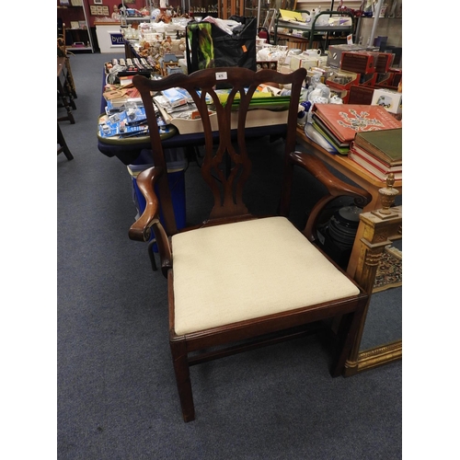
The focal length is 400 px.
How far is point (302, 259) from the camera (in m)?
1.232
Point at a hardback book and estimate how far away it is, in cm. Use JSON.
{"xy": [354, 119], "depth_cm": 137.9}
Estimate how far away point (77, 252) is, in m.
1.988
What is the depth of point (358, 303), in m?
1.179
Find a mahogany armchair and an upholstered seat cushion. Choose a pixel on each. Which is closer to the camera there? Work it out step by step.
Mahogany armchair: at (236, 244), depth ≈ 129.6 cm
Upholstered seat cushion: at (249, 274), depth ≈ 117.8 cm
Depths: 117.8 < 129.6
Closer to the camera: upholstered seat cushion
